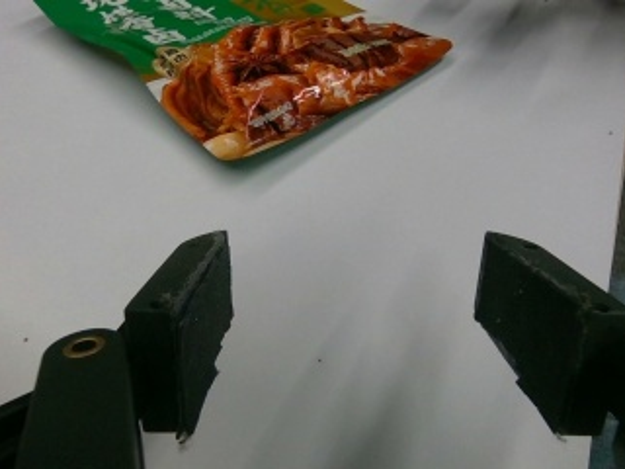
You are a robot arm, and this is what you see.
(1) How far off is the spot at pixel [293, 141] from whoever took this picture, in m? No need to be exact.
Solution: 0.21 m
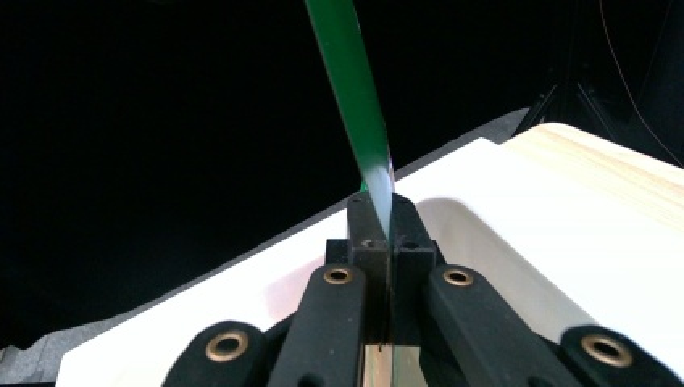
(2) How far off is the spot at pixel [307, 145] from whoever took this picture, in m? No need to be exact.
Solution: 0.92 m
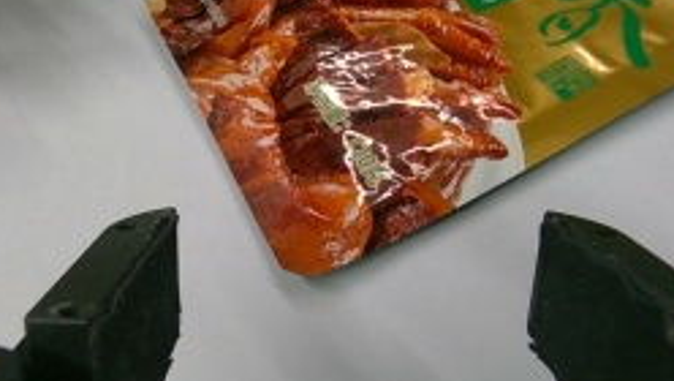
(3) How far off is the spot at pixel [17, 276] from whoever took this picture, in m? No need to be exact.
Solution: 0.18 m
